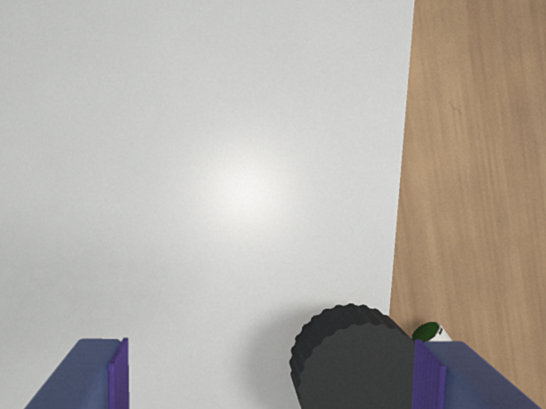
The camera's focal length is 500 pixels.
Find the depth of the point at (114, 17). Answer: About 20.2 centimeters.
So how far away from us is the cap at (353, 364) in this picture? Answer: About 20.2 centimeters.
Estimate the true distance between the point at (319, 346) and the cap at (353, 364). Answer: About 1.6 centimeters.
